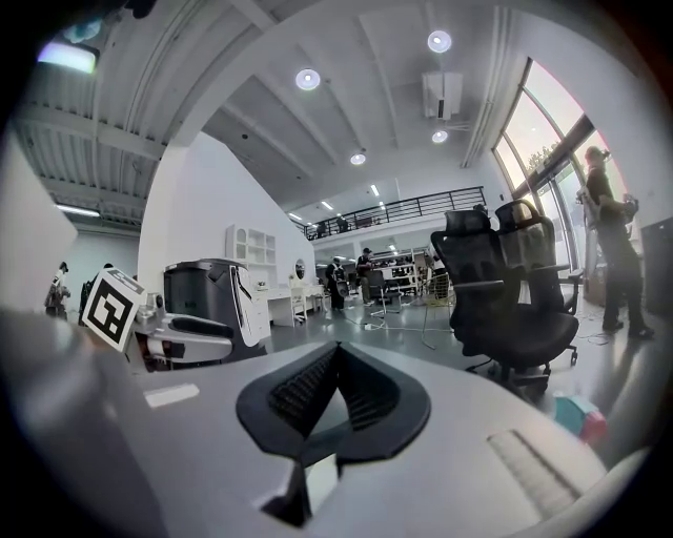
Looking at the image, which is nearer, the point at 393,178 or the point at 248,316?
the point at 248,316

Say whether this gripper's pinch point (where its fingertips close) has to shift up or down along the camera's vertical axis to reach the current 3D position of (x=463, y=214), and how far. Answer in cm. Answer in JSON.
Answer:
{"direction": "up", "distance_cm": 37.5}

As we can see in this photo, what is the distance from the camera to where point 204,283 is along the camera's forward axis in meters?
0.986

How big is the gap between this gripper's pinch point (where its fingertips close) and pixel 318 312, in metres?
4.403

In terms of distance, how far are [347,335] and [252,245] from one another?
88.66 inches

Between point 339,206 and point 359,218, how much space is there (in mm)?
1682

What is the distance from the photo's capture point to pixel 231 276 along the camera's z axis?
1.220m

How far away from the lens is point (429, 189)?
508.4 centimetres

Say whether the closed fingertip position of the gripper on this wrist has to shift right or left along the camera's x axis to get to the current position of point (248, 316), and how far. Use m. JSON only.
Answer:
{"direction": "left", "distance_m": 0.841}

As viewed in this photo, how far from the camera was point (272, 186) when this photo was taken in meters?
6.702

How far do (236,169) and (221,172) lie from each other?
0.404m

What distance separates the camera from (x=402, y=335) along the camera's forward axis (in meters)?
1.952

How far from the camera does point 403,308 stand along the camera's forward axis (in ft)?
12.037

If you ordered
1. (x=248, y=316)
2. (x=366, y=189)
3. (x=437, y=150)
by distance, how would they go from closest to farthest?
(x=248, y=316), (x=437, y=150), (x=366, y=189)

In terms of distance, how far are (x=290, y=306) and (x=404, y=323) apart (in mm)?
2085

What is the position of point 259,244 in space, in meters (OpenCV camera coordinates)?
(-1.558, -0.412, 2.876)

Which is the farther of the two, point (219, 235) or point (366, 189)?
point (366, 189)

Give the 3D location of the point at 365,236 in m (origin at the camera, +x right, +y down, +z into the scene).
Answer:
(0.962, -1.064, 5.803)

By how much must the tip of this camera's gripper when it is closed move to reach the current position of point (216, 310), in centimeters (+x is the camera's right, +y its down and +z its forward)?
(-94.5, 29.5, 91.5)

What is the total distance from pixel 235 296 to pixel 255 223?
2.252 metres

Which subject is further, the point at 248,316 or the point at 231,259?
the point at 231,259

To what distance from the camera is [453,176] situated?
4.626m

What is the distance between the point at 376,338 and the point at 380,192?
658.5 centimetres

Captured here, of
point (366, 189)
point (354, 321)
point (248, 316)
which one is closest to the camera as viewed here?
point (248, 316)

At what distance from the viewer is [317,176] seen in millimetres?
6314

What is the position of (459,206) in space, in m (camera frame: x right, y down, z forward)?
(4.076, -2.019, 4.494)

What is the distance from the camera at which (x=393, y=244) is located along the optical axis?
6384mm
